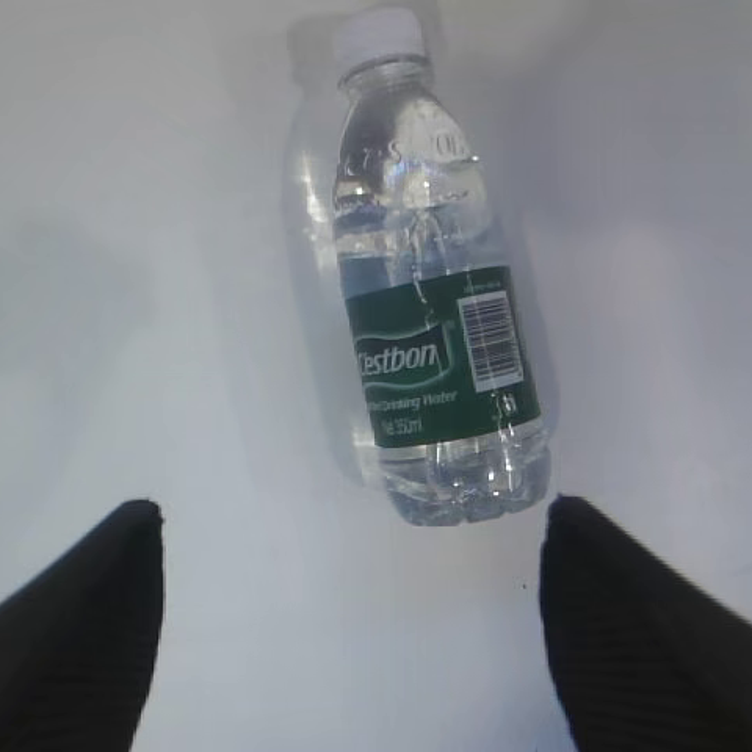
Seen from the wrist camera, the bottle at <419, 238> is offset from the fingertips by 25 mm to the right.
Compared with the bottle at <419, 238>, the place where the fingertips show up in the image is lower.
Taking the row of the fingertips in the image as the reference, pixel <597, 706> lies below it.
